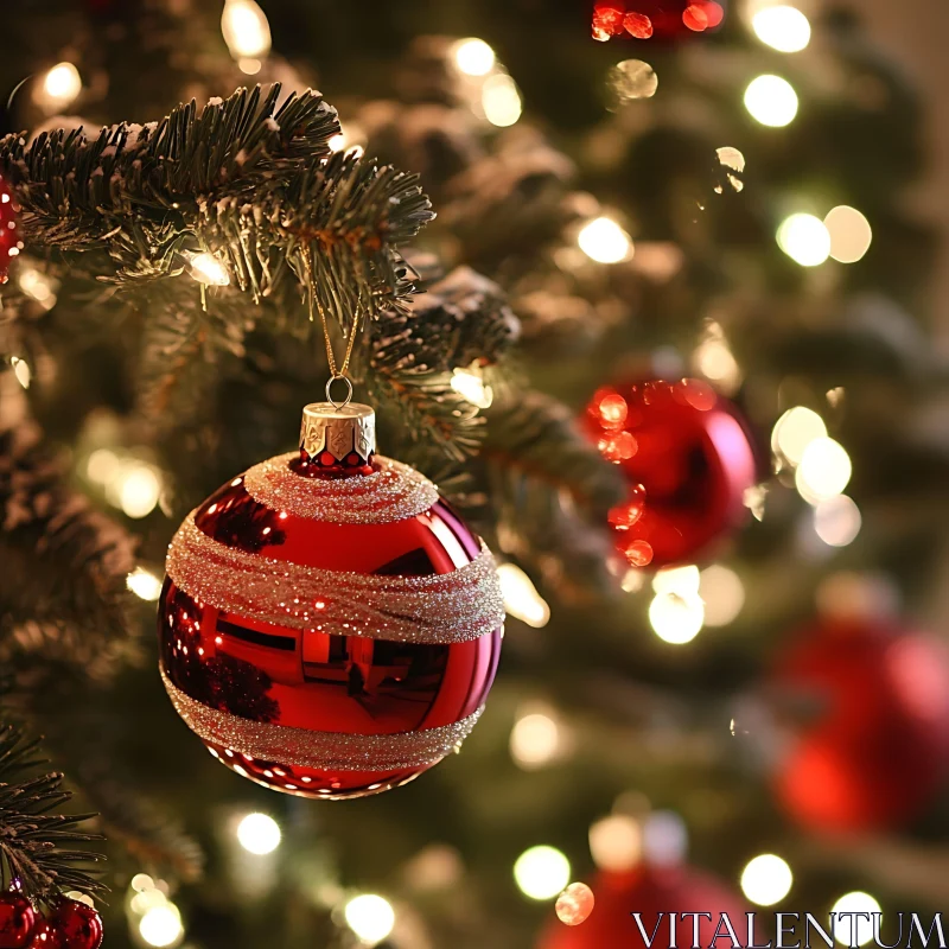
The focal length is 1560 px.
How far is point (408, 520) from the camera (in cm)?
36.5
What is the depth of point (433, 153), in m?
0.53
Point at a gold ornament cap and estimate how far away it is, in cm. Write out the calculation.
Location: (338, 431)
Edge pixels: (300, 427), (375, 434)
Apparent size = sqrt((375 - 300)**2 + (434 - 427)**2) = 75 px
Physical size ~ 1.8 cm
Distance = focal length * physical size / apparent size = 1560 * 1.8 / 75 = 37.4 cm
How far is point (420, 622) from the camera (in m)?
0.36
